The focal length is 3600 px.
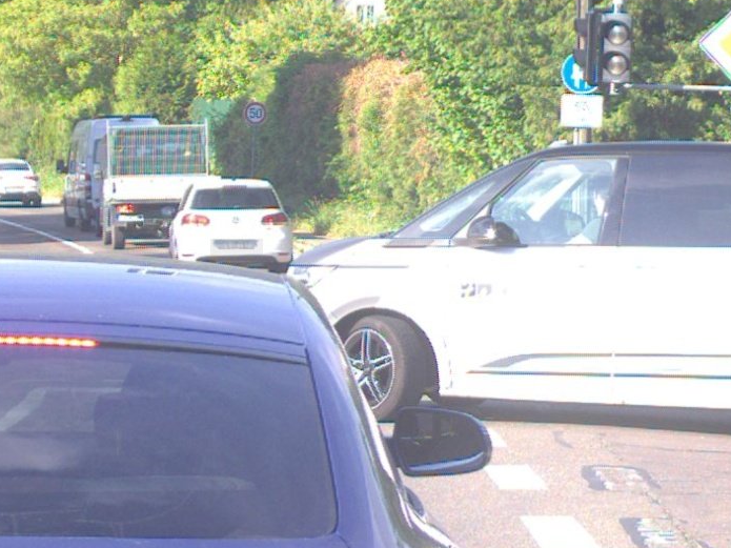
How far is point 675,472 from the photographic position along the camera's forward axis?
19259mm

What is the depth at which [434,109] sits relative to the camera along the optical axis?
69.9m

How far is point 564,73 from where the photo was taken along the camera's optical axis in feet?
173

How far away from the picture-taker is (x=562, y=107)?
52.6m

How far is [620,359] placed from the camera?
2279cm

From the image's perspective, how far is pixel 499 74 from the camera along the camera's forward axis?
187ft

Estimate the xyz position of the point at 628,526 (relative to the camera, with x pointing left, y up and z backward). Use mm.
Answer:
(-1178, -1123, -16148)

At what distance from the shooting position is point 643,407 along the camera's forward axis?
74.6 feet

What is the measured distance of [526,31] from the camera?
53.1 meters

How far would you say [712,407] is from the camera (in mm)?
22628
